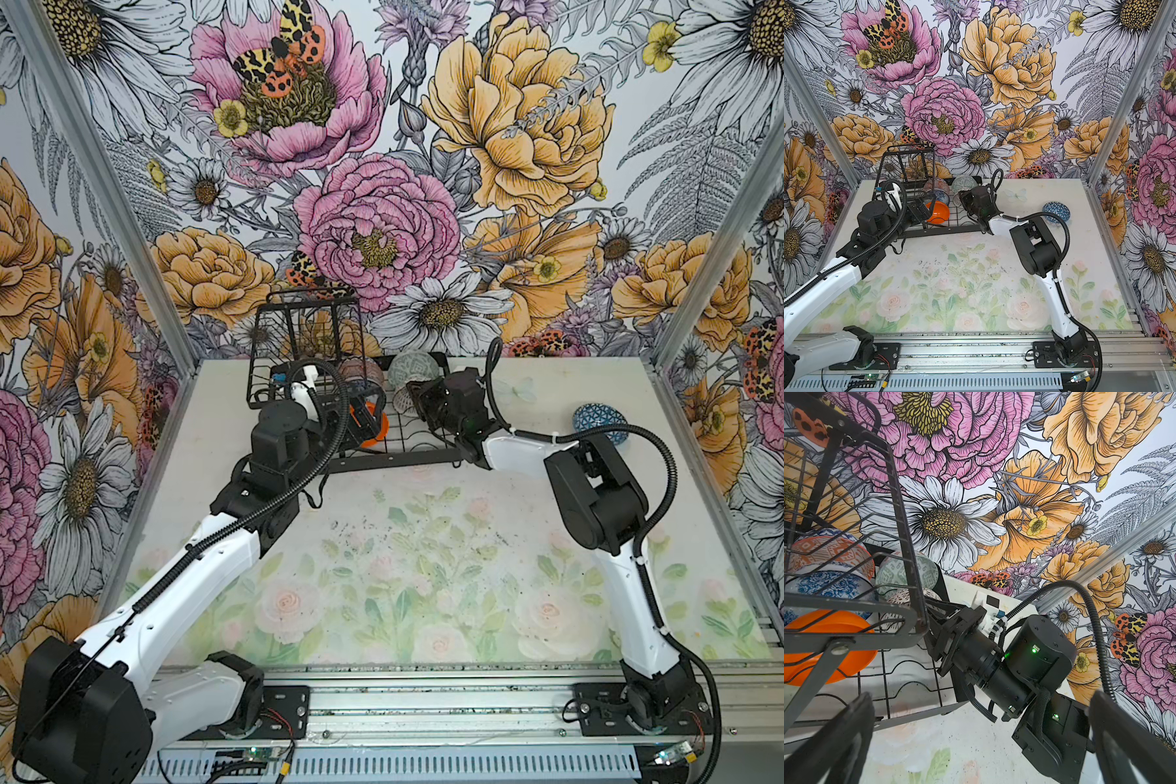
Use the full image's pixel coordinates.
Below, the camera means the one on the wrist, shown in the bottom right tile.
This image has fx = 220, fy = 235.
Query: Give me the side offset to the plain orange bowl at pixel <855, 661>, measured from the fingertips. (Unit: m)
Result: 0.179 m left to line up with the plain orange bowl at pixel <855, 661>.
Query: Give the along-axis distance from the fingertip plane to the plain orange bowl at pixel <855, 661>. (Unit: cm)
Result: 16.5 cm more.
